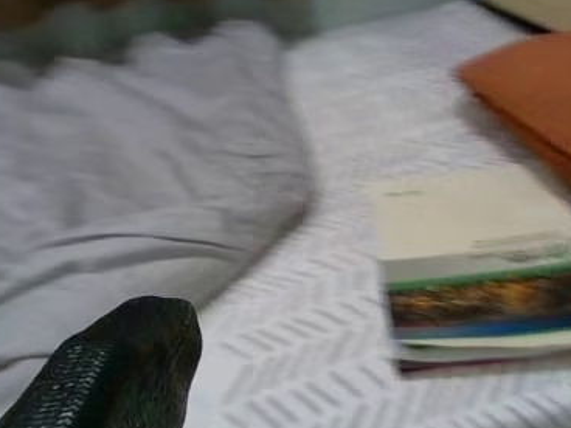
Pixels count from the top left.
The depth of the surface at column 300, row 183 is 70.4cm.
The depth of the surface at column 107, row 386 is 7.1cm.
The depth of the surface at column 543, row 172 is 66.0cm.
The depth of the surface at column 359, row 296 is 54.7cm.
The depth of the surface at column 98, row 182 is 78.3cm.
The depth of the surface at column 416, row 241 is 60.3cm.
